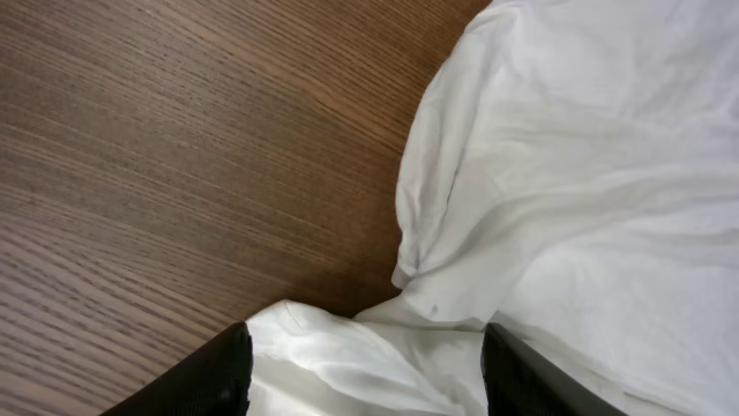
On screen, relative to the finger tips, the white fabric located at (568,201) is higher.
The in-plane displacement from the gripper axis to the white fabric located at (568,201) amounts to 121 mm to the right and 24 mm down.
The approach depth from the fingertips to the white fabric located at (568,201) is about 135 mm.
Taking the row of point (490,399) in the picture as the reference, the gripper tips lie above it.
